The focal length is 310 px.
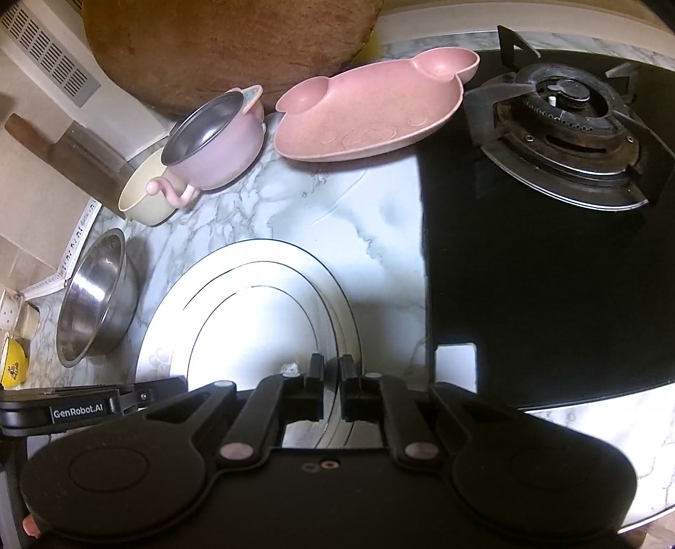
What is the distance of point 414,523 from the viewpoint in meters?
0.04

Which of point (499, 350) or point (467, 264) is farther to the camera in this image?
point (467, 264)

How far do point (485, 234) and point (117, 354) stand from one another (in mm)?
405

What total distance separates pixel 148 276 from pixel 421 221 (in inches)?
12.64

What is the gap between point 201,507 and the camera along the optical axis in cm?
3.9

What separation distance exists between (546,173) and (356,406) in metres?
0.22

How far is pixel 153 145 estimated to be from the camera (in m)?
0.43

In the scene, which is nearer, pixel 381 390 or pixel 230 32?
pixel 381 390

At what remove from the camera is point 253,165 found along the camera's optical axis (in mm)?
350

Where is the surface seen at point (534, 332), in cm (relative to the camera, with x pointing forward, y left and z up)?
(15.8, -12.0, -2.7)

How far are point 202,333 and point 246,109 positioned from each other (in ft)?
0.79

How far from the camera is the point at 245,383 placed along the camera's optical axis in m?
0.19

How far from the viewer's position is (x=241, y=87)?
1.144ft

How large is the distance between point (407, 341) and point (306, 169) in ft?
0.67

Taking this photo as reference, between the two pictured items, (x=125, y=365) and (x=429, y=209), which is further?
(x=125, y=365)

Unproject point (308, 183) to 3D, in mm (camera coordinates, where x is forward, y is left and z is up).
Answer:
(296, 23, 101)

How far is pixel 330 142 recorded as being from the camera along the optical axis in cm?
29.9

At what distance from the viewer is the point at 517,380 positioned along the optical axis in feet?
0.50

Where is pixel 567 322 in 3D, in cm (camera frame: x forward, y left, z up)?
(15.0, -14.3, -2.1)

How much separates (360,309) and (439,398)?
0.14 m

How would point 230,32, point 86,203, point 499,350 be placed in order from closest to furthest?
point 499,350 → point 230,32 → point 86,203

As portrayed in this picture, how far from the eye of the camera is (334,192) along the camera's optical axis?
0.28 meters

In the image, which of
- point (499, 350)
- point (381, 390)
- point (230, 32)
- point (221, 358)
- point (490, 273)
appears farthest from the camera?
point (230, 32)
